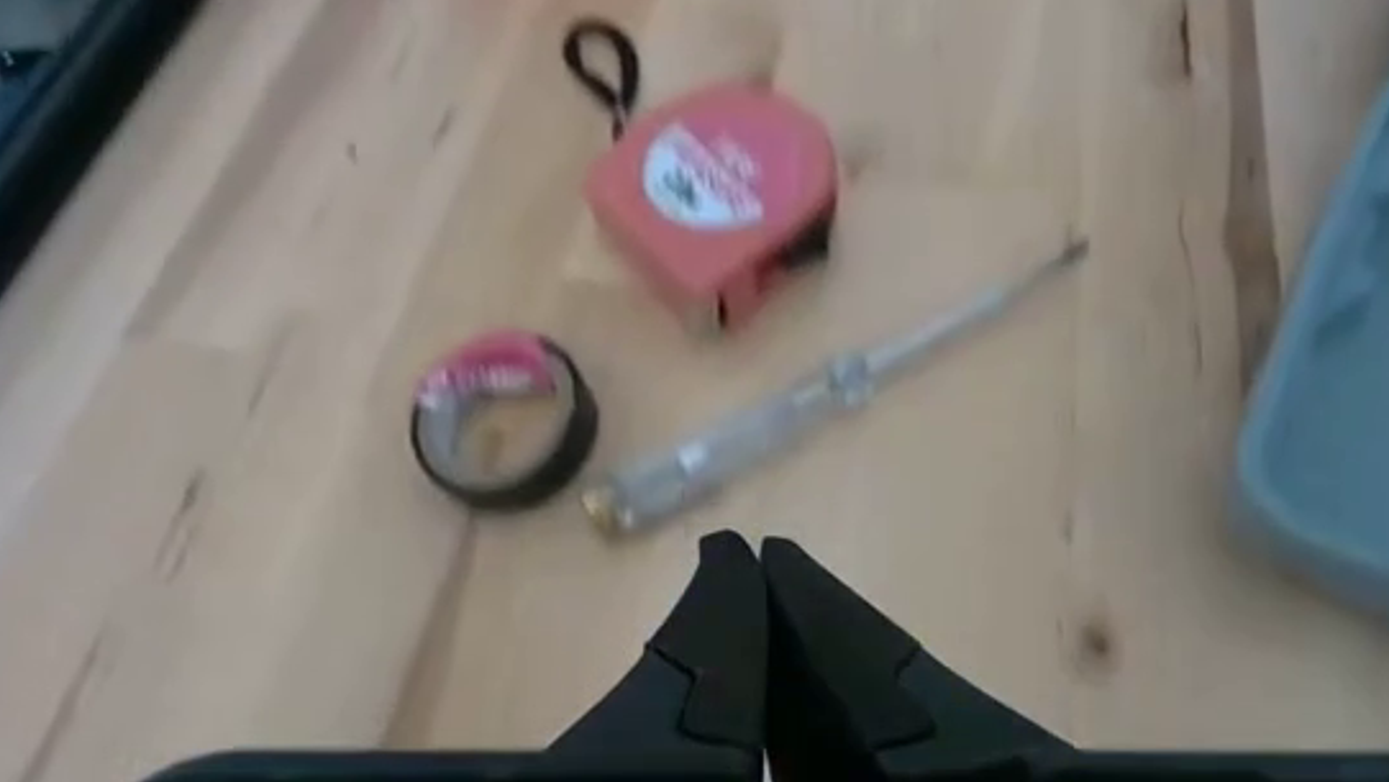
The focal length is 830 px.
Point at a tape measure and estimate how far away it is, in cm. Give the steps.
Pixel: (711, 191)
Edges: (600, 227), (758, 88)
Span in the image = √((758 − 600)² + (227 − 88)²) = 210 px
Actual span ≈ 5.7 cm
Depth = focal length × actual span ÷ span in the image = 830 × 5.7 ÷ 210 = 22.5 cm
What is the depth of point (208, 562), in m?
0.206
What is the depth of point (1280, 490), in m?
0.165
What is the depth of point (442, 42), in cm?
28.2
